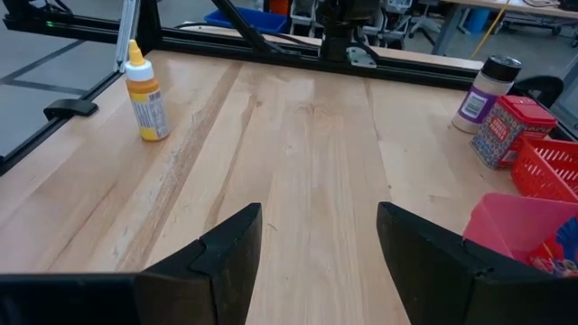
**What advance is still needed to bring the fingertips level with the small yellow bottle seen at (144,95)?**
23.7 centimeters

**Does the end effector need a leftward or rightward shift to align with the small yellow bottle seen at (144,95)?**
left

